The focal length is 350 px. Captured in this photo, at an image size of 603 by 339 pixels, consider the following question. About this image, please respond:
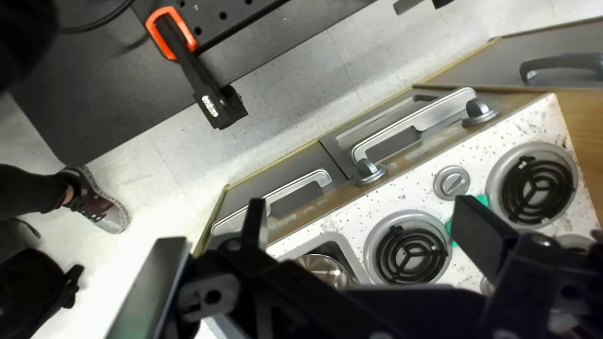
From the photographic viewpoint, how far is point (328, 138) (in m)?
0.968

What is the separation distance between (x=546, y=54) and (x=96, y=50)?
0.725 m

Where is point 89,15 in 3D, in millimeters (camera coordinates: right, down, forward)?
(-186, -136, 304)

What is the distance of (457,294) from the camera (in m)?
0.089

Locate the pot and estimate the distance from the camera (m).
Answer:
(324, 268), 0.537 m

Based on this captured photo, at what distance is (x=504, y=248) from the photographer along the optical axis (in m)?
0.118

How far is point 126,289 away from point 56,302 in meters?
0.198

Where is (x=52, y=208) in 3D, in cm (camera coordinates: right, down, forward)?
(-65.0, 10.1, 90.6)

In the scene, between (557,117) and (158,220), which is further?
(158,220)

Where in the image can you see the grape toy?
(482, 199)

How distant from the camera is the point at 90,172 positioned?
1074 millimetres

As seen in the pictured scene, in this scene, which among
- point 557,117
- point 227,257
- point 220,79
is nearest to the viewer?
point 227,257

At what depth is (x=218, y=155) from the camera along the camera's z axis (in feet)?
3.575

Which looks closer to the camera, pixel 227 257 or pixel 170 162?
pixel 227 257

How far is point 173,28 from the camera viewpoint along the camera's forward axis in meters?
0.291

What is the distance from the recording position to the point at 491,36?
105.5cm

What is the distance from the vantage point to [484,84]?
0.673 meters

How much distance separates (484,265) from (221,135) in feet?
3.304

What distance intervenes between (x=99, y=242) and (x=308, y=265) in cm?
90.5
